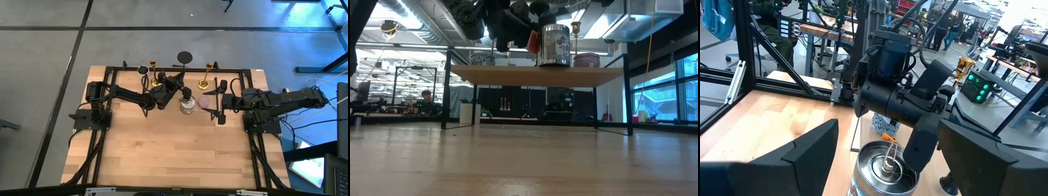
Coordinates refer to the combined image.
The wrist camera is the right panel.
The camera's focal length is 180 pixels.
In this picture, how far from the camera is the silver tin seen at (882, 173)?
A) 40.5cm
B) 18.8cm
B
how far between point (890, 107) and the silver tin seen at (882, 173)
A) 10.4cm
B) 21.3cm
A
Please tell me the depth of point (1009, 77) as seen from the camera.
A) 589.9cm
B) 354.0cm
B
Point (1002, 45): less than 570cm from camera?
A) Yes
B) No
A
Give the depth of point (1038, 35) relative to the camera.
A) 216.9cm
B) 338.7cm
B
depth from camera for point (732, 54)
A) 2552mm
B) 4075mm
A
